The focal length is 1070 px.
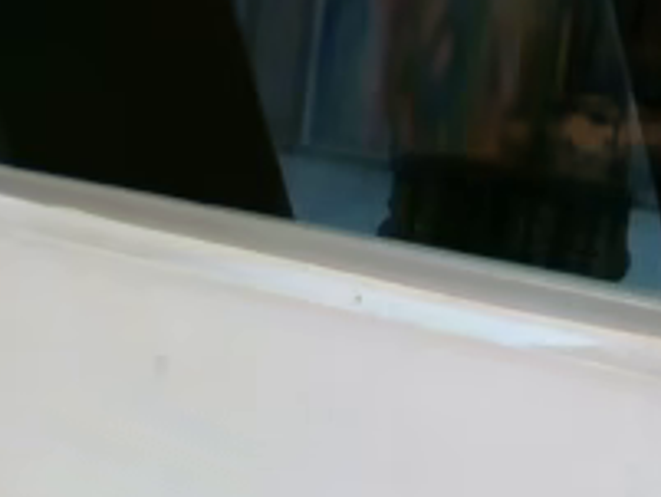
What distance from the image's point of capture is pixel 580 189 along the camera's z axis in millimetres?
622

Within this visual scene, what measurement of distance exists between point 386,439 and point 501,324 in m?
0.095

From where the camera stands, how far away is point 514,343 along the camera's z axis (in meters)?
0.609

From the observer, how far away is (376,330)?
0.632 meters

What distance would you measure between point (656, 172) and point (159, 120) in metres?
0.285

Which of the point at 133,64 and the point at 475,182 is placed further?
the point at 133,64

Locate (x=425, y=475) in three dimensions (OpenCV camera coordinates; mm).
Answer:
(53, 132, 641)

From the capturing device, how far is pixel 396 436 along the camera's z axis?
64.0 centimetres

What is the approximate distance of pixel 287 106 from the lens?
662mm

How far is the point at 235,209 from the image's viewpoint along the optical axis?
2.259 feet

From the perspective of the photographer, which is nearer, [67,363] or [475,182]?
[475,182]

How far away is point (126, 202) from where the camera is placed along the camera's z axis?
2.314 ft

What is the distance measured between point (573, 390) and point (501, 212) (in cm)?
10.6

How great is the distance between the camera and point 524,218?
63.4 cm

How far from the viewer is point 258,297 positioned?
2.135 ft

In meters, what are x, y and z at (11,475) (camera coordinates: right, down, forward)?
(-0.230, 0.165, 0.746)

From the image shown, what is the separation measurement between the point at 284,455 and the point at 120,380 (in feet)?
0.394

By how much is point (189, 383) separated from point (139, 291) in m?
0.067

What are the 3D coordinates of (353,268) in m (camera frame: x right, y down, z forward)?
(0.010, 0.012, 0.656)

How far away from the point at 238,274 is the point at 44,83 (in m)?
0.195
